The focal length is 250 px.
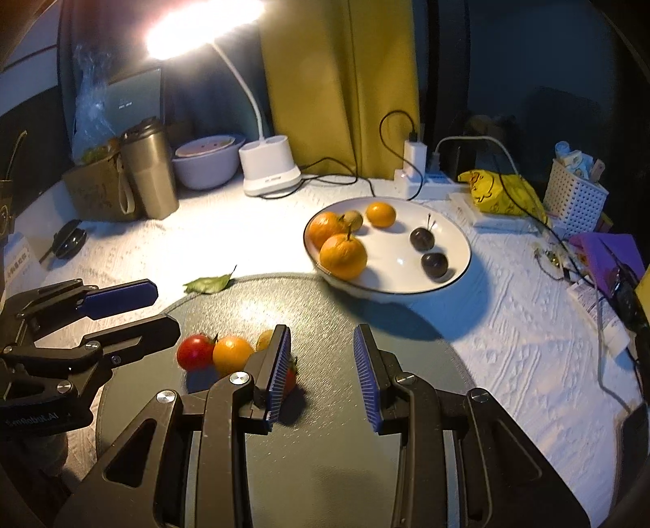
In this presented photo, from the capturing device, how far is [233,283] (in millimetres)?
247

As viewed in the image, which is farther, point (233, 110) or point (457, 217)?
point (233, 110)

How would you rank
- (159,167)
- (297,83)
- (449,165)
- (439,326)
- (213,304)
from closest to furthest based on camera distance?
(439,326) < (213,304) < (159,167) < (297,83) < (449,165)

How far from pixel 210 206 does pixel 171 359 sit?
0.912ft

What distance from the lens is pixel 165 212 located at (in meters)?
0.359

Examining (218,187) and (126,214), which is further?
(218,187)

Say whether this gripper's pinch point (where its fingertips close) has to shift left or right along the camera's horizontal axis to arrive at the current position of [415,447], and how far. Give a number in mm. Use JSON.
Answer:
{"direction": "right", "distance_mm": 23}

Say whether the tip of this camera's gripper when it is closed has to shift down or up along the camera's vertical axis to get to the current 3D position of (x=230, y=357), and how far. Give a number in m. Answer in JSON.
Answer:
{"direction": "down", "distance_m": 0.026}

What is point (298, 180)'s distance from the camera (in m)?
0.408

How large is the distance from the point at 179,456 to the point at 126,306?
119 millimetres

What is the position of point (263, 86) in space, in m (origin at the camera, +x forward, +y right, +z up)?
(0.365, -0.107, 0.328)

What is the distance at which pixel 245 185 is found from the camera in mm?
413

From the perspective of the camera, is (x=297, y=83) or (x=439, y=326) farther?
(x=297, y=83)

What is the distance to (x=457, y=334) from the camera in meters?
0.190

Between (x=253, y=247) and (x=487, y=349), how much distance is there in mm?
274

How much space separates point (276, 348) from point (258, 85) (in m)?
0.458

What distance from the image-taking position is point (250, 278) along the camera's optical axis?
0.252 m

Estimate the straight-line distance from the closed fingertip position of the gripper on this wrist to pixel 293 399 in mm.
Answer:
67

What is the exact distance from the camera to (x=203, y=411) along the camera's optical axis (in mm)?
65

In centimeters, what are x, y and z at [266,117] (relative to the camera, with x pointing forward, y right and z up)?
(40.6, -10.5, 28.0)

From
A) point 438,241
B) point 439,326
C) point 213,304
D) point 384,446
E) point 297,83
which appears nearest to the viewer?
point 384,446

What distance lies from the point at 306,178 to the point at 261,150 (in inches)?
3.97

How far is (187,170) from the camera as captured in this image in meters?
0.371

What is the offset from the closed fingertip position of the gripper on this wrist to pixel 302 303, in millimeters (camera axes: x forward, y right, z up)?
(96, -19, 2)

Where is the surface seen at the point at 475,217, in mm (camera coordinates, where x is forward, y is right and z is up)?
(298, 215, 67)

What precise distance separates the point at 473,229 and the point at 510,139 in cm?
33.5

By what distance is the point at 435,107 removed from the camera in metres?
0.365
